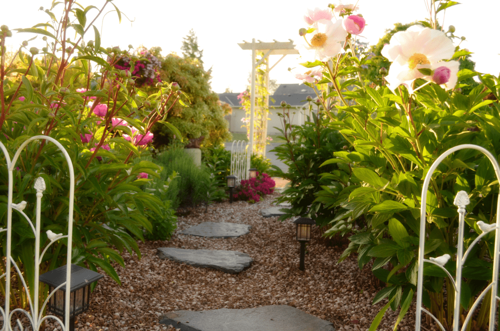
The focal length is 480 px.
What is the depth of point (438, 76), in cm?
143.0
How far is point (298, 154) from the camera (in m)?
3.049
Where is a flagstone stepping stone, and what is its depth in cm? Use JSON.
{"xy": [208, 259], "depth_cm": 293.2}
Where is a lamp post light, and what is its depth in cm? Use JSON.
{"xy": [303, 236], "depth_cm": 278.4}
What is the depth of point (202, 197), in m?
4.274
